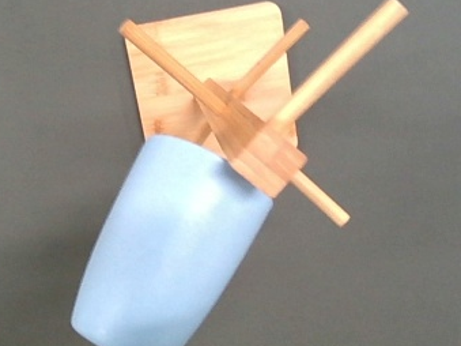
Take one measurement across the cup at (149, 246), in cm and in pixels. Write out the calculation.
Real span ≈ 7.0 cm
Opposite edges: (105, 222), (225, 287)
Span in pixels = √((225 − 105)² + (287 − 222)²) = 136 px
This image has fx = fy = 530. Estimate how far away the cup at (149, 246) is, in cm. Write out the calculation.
Depth = focal length × real span / span in pixels = 530 × 7.0 / 136 = 27.3 cm
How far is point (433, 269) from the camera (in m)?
0.618
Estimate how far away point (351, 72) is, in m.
0.563
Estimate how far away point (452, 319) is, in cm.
63.5
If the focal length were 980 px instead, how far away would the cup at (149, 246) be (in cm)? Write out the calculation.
Depth = focal length × real span / span in pixels = 980 × 7.0 / 136 = 50.4 cm
